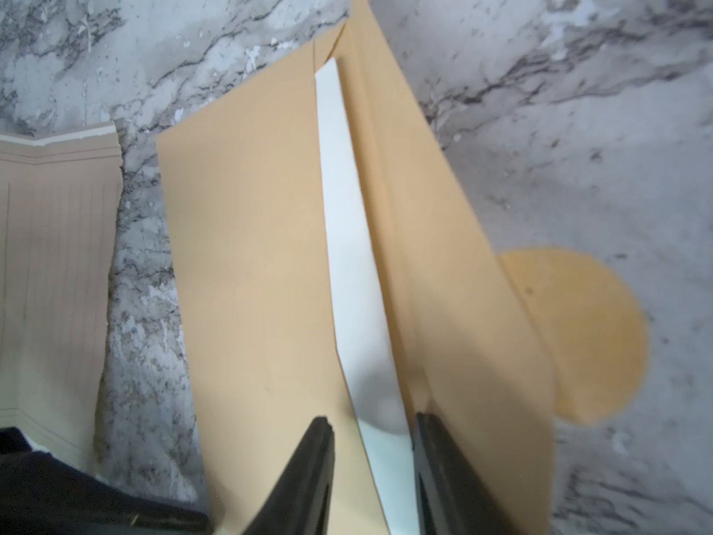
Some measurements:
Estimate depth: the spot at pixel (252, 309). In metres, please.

Around 0.127 m

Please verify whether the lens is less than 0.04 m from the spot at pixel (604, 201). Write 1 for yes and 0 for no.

0

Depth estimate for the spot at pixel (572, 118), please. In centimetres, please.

Around 8.2 cm

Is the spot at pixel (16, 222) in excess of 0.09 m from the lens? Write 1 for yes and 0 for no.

1

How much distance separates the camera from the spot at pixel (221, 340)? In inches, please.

Around 5.3 in

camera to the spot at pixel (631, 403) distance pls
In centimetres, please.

Around 7.7 cm

